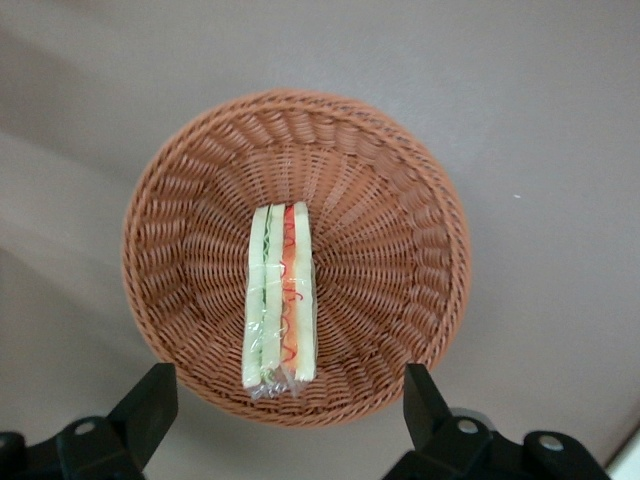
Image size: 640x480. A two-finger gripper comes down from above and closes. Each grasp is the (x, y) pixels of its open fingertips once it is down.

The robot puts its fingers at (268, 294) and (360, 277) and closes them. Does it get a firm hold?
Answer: No

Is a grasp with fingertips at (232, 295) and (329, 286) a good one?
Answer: Yes

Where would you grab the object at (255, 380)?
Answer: [[234, 294], [327, 284]]

